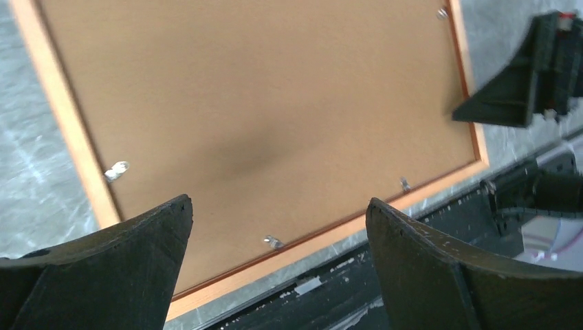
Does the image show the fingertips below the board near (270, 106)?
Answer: yes
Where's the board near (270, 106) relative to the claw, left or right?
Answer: left
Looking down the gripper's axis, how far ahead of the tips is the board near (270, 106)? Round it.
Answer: 15cm
